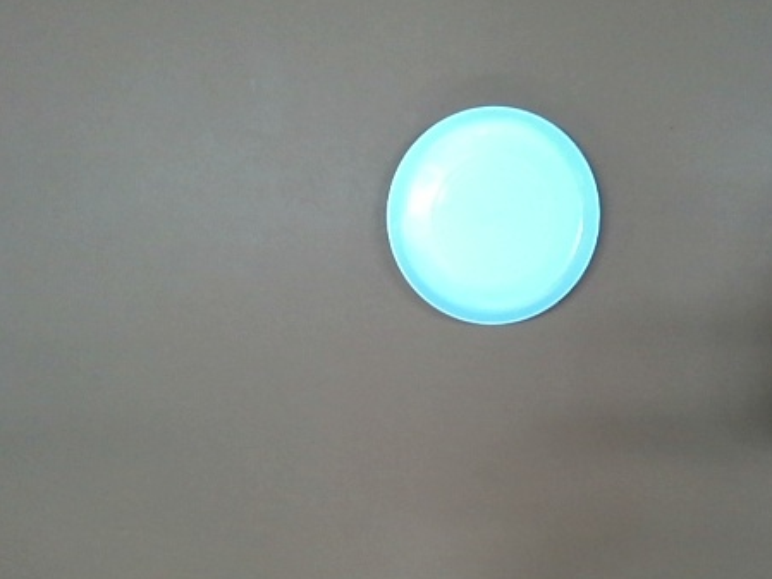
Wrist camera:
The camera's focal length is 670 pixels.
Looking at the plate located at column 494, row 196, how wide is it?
18.5 centimetres
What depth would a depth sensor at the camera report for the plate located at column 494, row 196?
58.4 centimetres
